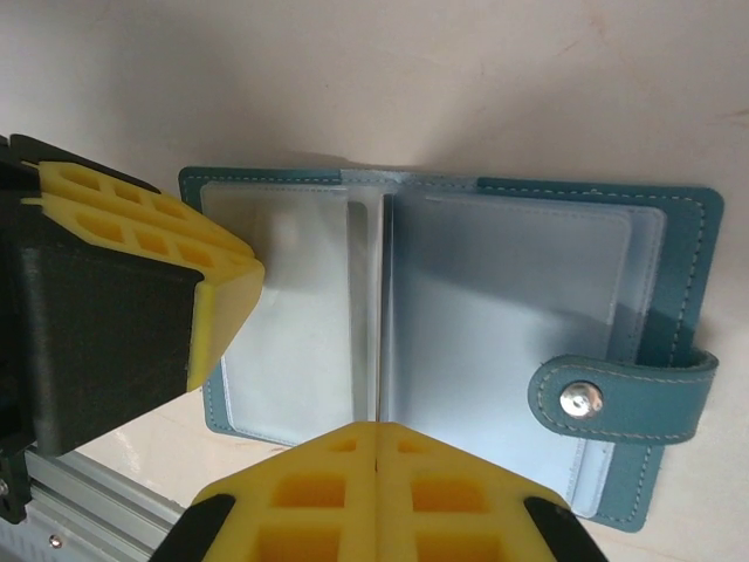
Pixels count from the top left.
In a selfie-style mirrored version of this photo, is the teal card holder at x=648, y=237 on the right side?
no

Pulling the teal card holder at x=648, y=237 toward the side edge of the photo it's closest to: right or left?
right

